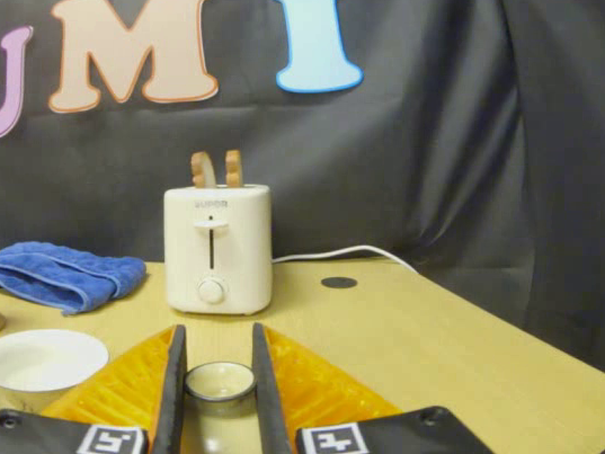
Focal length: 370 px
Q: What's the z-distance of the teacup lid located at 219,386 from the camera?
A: 12.4 centimetres
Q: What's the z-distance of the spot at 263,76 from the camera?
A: 73.0 centimetres
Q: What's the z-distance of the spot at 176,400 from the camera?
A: 9.4 centimetres
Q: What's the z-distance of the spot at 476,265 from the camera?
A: 79.3 centimetres
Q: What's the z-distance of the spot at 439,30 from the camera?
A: 69.9 centimetres
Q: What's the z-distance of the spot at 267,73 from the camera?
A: 73.0 centimetres
